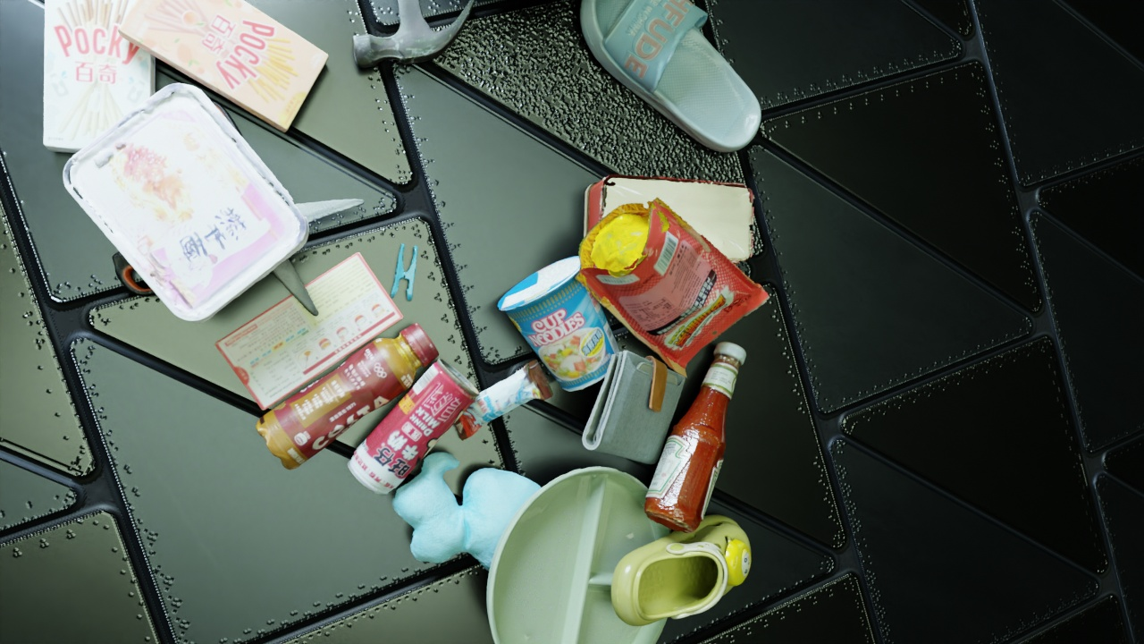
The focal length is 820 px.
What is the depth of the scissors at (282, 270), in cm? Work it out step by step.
Opposite edges: (116, 269), (363, 201)
Actual size across the view ≈ 23.6 cm
Size in pixels = √((363 − 116)² + (269 − 201)²) = 256 px
Distance = focal length × actual size / size in pixels = 820 × 23.6 / 256 = 75.6 cm
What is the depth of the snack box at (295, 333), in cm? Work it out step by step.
Opposite edges: (239, 379), (382, 285)
Actual size across the view ≈ 16.3 cm
Size in pixels = √((382 − 239)² + (379 − 285)²) = 171 px
Distance = focal length × actual size / size in pixels = 820 × 16.3 / 171 = 78.2 cm
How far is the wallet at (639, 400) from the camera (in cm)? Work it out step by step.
Opposite edges: (652, 357), (616, 456)
Actual size across the view ≈ 10.6 cm
Size in pixels = √((652 − 616)² + (456 − 357)²) = 105 px
Distance = focal length × actual size / size in pixels = 820 × 10.6 / 105 = 82.8 cm
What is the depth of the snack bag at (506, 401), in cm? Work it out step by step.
Opposite edges: (455, 424), (548, 379)
Actual size across the view ≈ 10.4 cm
Size in pixels = √((548 − 455)² + (424 − 379)²) = 103 px
Distance = focal length × actual size / size in pixels = 820 × 10.4 / 103 = 82.8 cm
